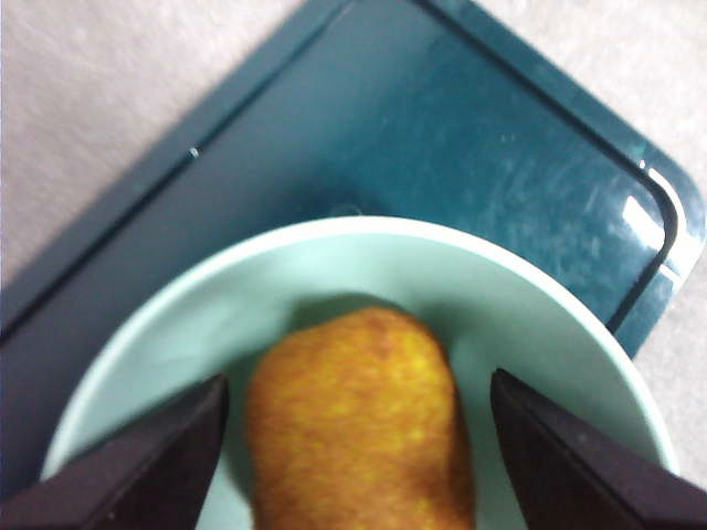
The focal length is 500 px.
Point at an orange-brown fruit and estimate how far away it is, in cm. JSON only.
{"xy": [354, 424], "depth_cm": 10.7}
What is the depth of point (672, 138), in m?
0.189
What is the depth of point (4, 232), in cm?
15.4
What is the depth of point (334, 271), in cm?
12.3
